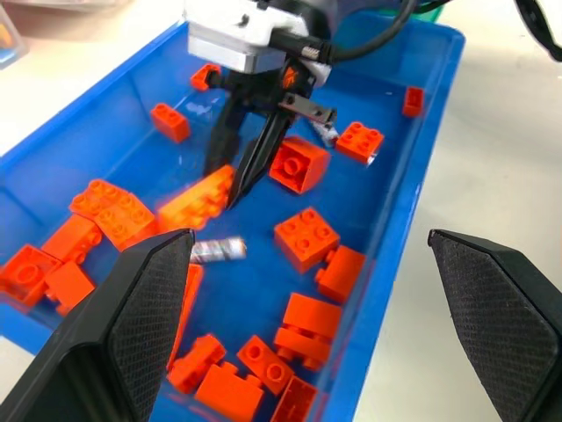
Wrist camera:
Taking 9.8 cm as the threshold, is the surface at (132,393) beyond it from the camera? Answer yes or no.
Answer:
No
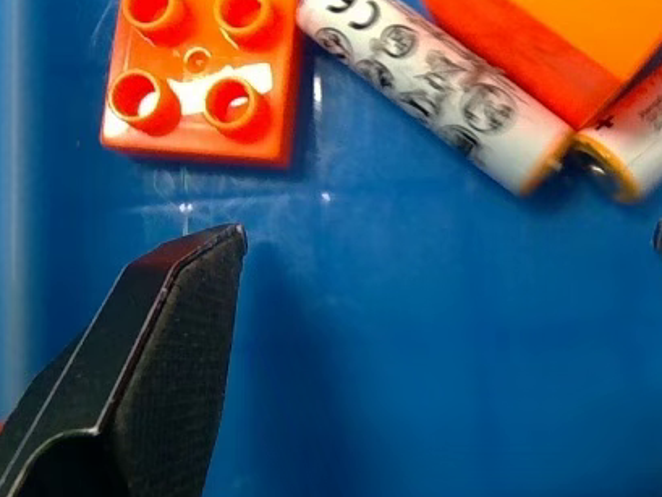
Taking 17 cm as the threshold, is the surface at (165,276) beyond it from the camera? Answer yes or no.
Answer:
No
